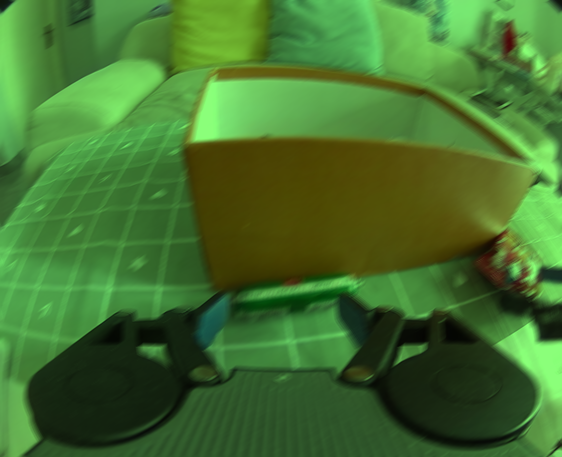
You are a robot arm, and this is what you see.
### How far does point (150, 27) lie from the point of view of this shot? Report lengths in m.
0.752 meters

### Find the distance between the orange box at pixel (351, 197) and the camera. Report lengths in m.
0.137 meters

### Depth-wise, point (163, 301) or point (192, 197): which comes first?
point (192, 197)

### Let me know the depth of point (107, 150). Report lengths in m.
0.342 meters

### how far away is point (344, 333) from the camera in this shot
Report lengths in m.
0.168 meters

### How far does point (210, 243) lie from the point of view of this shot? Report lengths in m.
0.144 meters

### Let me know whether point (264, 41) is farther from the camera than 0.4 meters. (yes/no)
yes

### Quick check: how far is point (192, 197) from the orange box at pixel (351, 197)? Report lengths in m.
0.082 meters

